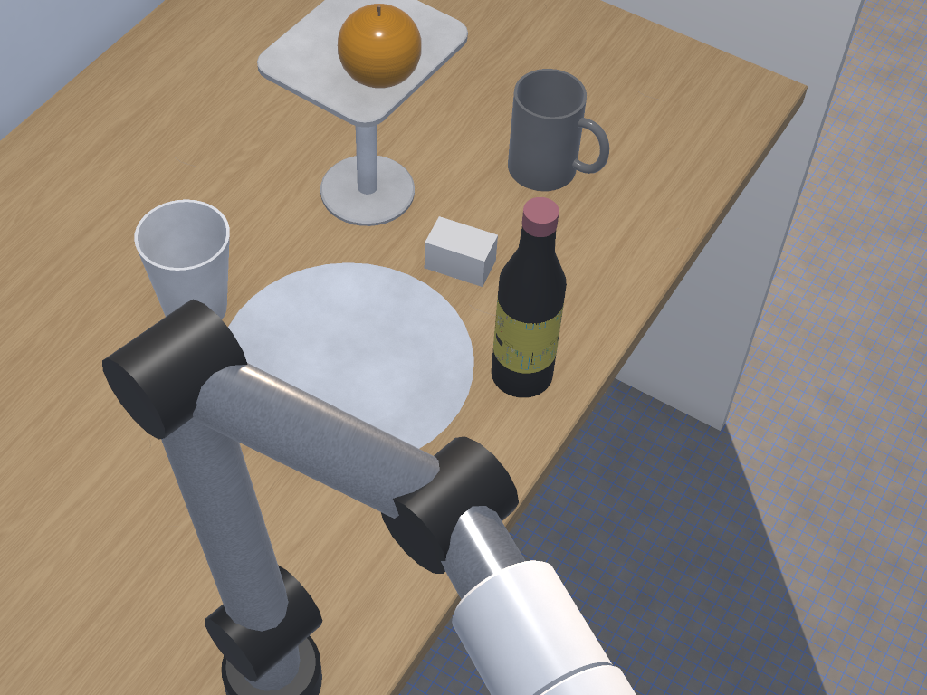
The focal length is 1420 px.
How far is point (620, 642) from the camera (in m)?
2.102
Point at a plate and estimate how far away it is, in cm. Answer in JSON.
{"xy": [363, 346], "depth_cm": 137.6}
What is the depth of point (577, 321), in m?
1.409
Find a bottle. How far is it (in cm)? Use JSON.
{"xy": [530, 306], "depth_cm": 124.0}
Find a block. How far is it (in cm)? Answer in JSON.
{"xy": [460, 252], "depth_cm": 140.6}
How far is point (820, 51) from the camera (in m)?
1.704
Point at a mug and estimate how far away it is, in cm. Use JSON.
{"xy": [550, 138], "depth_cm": 145.2}
